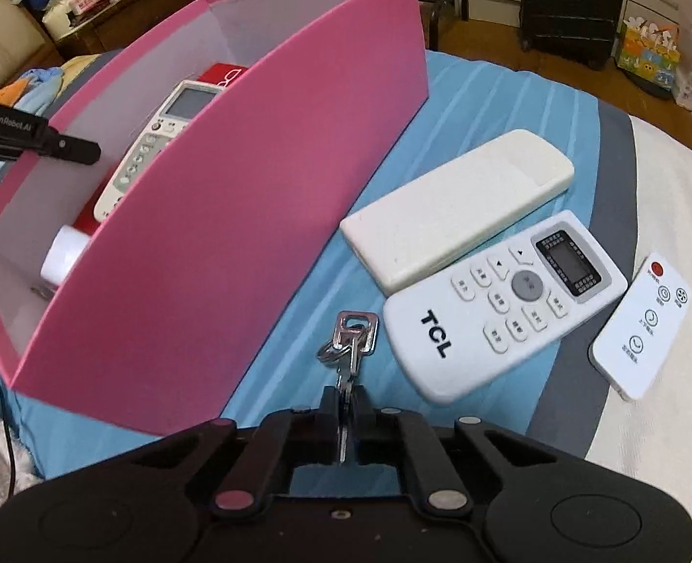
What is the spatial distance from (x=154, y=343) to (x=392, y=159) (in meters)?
0.179

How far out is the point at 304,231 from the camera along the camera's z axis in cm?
17.0

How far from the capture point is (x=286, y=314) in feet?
0.601

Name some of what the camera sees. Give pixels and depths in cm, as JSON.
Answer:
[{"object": "small white remote", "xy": [640, 328], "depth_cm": 14.0}, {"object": "pink box", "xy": [246, 230], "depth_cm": 13.4}, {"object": "white TCL remote", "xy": [504, 303], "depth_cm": 15.0}, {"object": "face-down cream remote", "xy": [456, 220], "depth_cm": 17.8}]

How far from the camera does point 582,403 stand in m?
0.132

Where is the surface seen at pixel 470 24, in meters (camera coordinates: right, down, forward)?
(0.509, -1.081, 1.151)

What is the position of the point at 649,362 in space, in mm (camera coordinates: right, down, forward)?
(154, 36, 131)

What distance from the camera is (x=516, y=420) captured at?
137 millimetres

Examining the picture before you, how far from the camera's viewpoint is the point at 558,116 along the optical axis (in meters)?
0.231

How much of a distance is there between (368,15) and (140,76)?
0.683ft

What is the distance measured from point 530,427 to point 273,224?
14.2 centimetres

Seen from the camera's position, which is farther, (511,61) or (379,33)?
(511,61)

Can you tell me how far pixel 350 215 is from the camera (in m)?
0.196

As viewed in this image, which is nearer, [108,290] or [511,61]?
[108,290]

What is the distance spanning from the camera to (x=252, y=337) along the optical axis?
164mm

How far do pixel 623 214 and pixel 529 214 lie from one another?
7.1 centimetres

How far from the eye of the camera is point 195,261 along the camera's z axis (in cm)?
11.6

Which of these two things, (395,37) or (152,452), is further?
(395,37)
